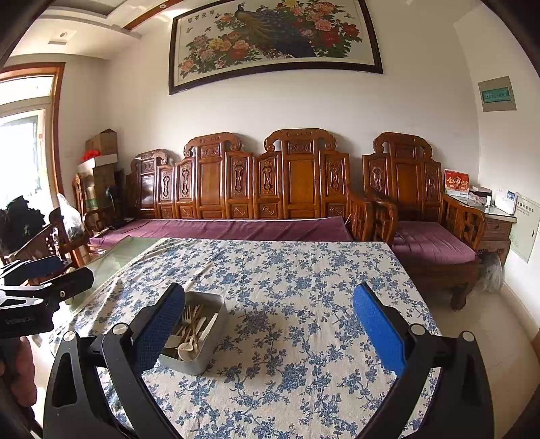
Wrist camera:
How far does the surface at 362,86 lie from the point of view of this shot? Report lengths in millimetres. The depth is 1183 millimetres.
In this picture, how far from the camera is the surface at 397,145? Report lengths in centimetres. About 124.2 centimetres from the camera.
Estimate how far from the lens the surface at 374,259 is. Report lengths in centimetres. Somewhere near 68.3 centimetres.
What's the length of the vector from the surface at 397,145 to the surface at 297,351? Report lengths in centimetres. I get 152.0 centimetres.
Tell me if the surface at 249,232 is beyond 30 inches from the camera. Yes.
